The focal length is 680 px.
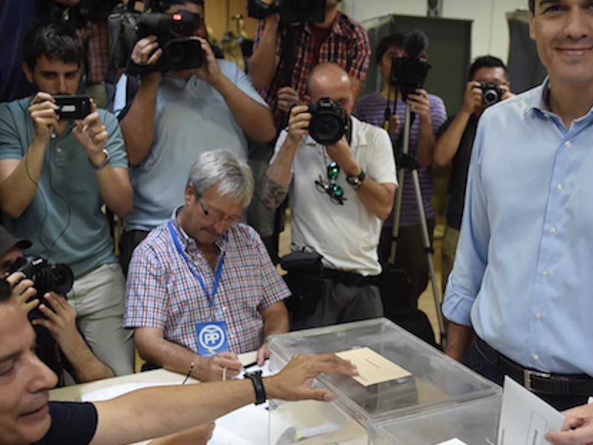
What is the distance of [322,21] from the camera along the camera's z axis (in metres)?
2.71

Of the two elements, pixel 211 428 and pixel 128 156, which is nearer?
pixel 211 428

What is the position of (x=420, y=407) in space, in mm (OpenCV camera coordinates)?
(241, 361, 1294)

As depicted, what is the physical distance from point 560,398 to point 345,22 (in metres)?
2.09

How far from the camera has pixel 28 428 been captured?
104cm

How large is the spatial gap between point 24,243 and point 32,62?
68 cm

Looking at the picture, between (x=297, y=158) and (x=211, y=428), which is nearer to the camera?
(x=211, y=428)

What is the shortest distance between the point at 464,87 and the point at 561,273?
14.7 ft

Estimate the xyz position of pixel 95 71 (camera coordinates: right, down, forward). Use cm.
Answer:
(-102, -76, 360)

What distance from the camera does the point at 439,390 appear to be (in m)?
1.40

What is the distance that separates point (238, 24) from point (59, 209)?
10.2 feet

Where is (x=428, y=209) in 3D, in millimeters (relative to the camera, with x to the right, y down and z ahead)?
(700, -68, 3567)

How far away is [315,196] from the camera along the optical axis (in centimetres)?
273

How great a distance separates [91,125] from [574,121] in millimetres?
1616

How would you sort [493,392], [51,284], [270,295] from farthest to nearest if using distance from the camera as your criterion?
[270,295]
[51,284]
[493,392]

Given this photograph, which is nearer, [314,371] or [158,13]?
[314,371]

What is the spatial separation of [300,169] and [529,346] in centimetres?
154

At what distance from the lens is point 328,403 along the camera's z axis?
4.62ft

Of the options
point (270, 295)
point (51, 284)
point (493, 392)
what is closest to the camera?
point (493, 392)

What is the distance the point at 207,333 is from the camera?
2227mm

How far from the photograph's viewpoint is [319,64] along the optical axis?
2.83 meters

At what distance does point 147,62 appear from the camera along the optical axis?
2528 millimetres

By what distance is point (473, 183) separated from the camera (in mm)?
1604
